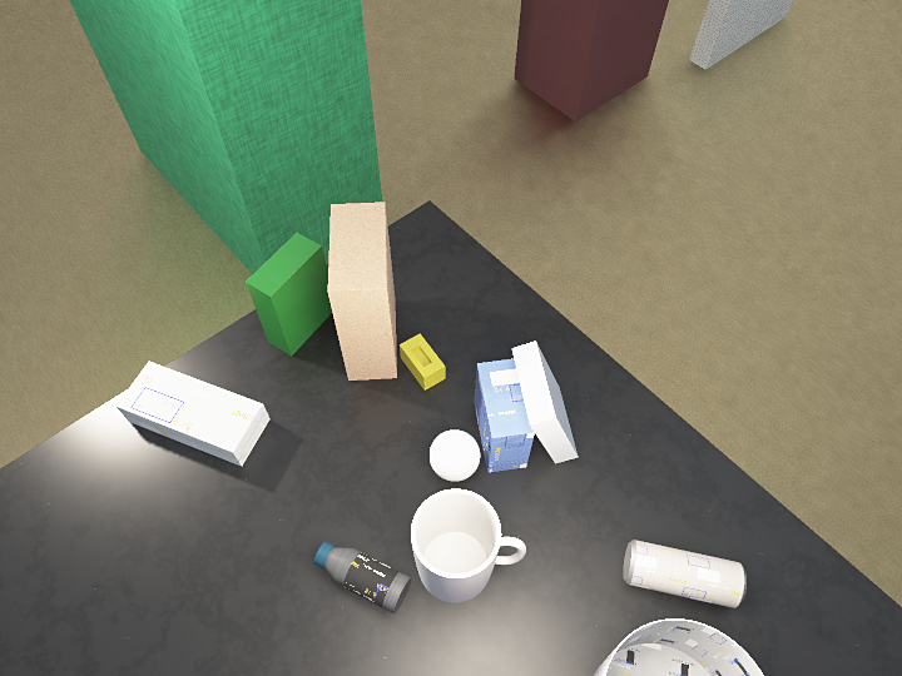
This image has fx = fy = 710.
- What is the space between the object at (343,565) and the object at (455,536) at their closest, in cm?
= 1.0
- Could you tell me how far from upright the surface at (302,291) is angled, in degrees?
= 0
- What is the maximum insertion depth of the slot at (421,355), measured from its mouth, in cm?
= 1.0
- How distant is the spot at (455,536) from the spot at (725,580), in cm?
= 32.4
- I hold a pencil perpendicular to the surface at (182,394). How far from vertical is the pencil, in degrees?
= 0
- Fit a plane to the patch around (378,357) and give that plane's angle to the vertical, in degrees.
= 0
